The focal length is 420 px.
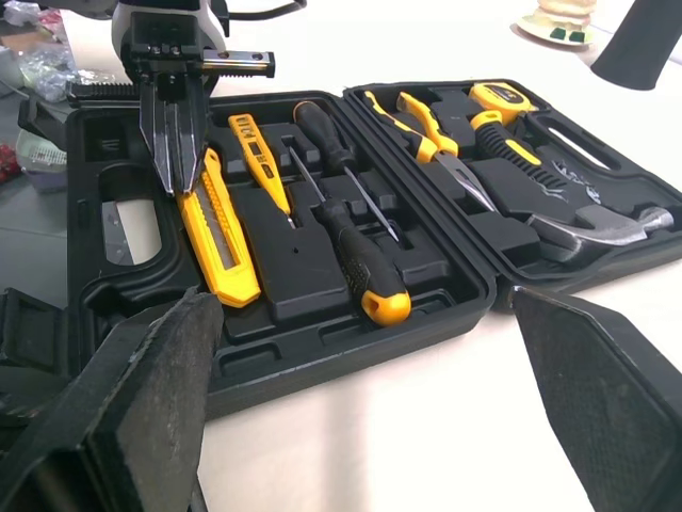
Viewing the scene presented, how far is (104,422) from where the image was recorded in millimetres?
53

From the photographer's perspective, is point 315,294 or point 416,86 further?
point 416,86

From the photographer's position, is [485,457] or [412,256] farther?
[412,256]

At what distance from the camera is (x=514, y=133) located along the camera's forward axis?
343mm

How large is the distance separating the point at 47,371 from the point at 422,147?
0.250 metres

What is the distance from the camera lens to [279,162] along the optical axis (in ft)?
0.913

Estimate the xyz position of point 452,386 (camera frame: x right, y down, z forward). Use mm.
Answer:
(52, 60, 194)

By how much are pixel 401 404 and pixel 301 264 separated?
8.4 cm

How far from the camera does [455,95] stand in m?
0.370

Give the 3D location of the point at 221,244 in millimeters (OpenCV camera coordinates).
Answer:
(-62, -7, 215)

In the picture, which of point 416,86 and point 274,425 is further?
point 416,86

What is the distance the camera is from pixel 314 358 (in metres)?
0.169

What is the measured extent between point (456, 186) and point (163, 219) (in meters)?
0.181

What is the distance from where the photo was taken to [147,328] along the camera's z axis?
73 mm

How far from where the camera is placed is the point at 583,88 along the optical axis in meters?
0.502

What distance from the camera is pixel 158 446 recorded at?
0.206 ft

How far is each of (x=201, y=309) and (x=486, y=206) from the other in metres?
0.216

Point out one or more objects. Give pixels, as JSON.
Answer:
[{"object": "open tool case", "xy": [352, 334]}]
